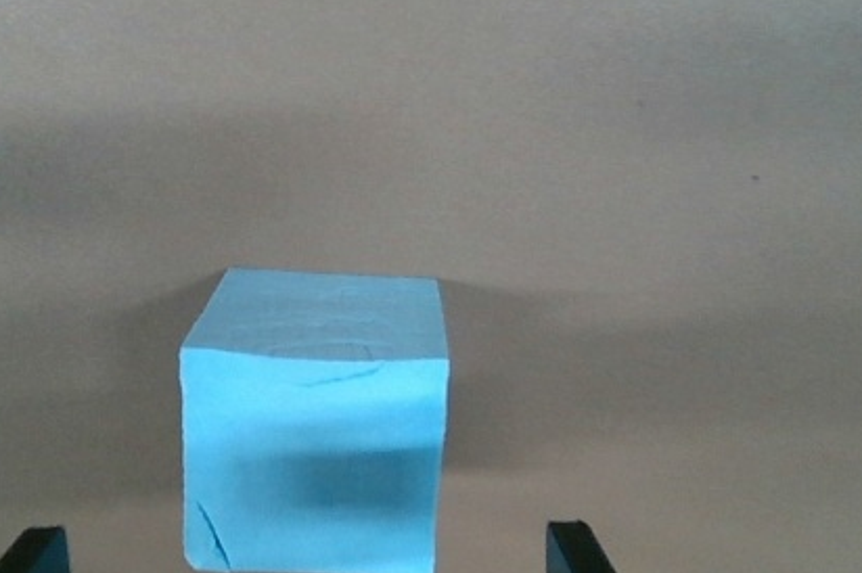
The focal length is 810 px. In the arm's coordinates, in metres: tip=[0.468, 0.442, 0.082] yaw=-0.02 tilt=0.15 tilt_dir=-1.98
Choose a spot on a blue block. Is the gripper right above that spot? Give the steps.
Blue block: at (312, 373)
Going straight down, the gripper lands at: (319, 484)
Error right in the picture ≈ -0.001 m
Error up in the picture ≈ 0.027 m
Picture right, in the arm's axes = (cos(yaw), sin(yaw)) = (cos(-0.02), sin(-0.02)) = (1.000, -0.020)
Picture up, in the arm's axes = (-sin(yaw), cos(yaw)) = (0.020, 1.000)
Move = error right × picture right + error up × picture up = -0.001 × (1.000, -0.020) + 0.027 × (0.020, 1.000) = (0.000, 0.027) m
Target = tip + move = (0.468, 0.442) + (0.000, 0.027) = (0.468, 0.469) m
Distance to move = √(0.000² + 0.027²) = 0.027 m
Lined up (within 0.02 m)? 0.027 ≥ 0.02, so no
